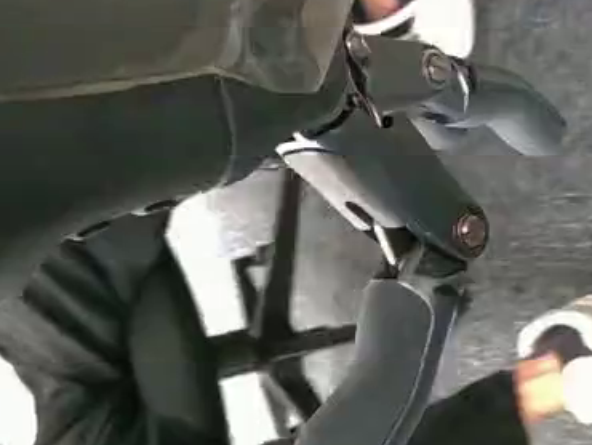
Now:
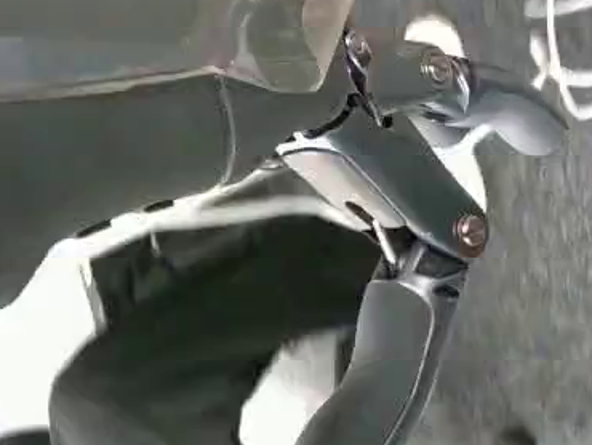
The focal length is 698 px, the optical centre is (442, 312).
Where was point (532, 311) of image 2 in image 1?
[495, 166]
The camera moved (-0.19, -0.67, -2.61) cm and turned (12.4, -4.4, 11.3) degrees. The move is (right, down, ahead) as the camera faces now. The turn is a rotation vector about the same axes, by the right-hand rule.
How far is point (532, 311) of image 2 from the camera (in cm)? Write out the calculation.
In image 1: (495, 166)
Lens distortion: small
With the camera's turn undone = (495, 166) rotated by (-12.4, 4.4, -11.3) degrees = (533, 305)
Shift in y = 305 - 311 = -6 px, too small to triangulate
Estimated depth ≈ 89.5 cm
